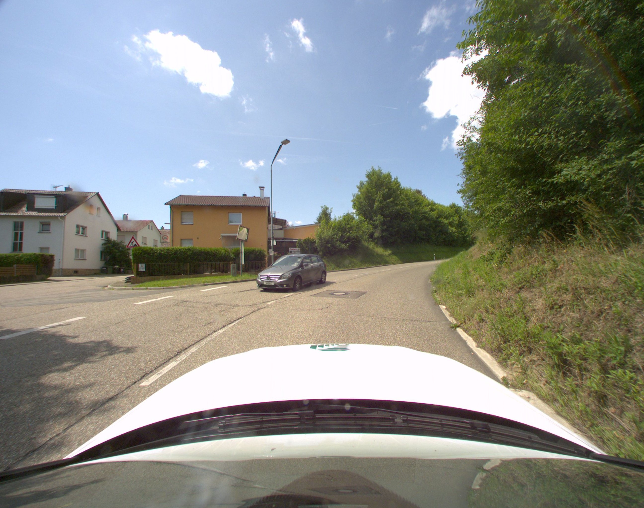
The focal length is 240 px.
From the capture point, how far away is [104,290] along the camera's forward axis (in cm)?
1158

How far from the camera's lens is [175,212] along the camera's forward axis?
23.7 m

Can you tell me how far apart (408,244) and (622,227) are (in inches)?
1616

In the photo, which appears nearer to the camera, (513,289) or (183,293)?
(513,289)

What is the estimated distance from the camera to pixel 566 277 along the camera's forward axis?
3.07 meters

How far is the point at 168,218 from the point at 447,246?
52.5 meters

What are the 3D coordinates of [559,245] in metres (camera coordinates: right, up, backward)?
(4.28, 0.12, -4.42)

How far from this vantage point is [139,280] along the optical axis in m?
14.0

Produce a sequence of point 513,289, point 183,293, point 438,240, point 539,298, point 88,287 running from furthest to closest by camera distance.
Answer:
point 438,240, point 88,287, point 183,293, point 513,289, point 539,298

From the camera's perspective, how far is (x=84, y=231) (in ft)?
96.7

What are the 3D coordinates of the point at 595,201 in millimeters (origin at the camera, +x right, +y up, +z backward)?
(3851, 723, -3452)

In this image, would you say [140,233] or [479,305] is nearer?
[479,305]

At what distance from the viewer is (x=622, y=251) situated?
285 cm

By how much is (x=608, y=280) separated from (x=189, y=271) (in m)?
17.9

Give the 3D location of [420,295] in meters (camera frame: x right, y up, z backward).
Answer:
(3.20, -1.44, -8.24)

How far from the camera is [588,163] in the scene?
3.22 meters

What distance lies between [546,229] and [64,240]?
39.8 m

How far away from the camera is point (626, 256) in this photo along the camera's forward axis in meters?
2.68

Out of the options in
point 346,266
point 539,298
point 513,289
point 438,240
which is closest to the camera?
point 539,298

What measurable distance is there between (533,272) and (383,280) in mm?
9229

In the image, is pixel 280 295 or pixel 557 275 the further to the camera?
pixel 280 295

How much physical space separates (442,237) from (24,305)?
186 feet

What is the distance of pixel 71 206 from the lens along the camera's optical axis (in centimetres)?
2781
